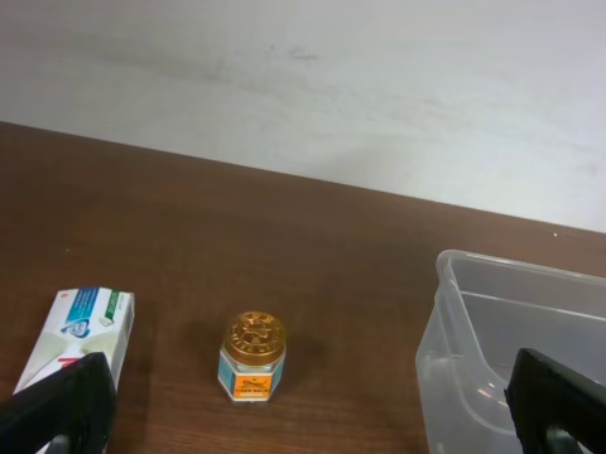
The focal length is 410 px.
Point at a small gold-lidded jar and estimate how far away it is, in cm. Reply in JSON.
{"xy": [254, 346], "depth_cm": 25.5}
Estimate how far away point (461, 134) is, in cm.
58.6
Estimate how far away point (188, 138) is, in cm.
60.4
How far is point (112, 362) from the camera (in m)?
0.253
